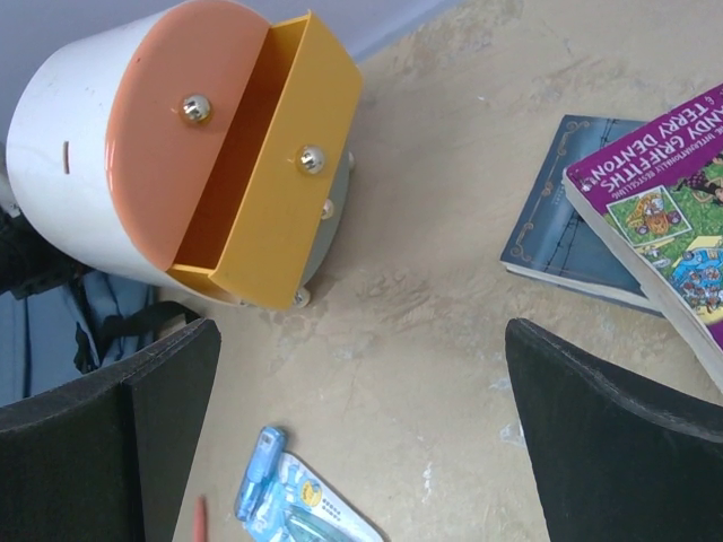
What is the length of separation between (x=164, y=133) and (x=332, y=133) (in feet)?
0.426

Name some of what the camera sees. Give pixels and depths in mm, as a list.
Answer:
- top book (714,215): 303 mm

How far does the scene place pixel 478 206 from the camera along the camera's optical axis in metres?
0.445

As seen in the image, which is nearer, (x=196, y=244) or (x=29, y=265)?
(x=196, y=244)

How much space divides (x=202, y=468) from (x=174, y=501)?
1.380 ft

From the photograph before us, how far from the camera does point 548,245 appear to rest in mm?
377

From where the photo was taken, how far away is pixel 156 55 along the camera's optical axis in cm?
32.3

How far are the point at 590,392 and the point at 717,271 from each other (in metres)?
0.258

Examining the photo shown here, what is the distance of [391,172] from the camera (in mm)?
509

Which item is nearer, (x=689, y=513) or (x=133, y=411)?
(x=689, y=513)

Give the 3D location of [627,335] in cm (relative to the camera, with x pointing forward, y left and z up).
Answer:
(34.7, -19.1, -4.7)

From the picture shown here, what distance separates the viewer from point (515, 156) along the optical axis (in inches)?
17.52

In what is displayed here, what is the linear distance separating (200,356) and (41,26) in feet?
1.884

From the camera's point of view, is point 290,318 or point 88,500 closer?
point 88,500

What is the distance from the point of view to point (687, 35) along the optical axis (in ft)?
1.327

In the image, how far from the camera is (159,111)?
1.076 feet

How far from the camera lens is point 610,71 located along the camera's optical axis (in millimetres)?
428

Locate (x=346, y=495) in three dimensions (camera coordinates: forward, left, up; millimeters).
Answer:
(410, 13, -189)
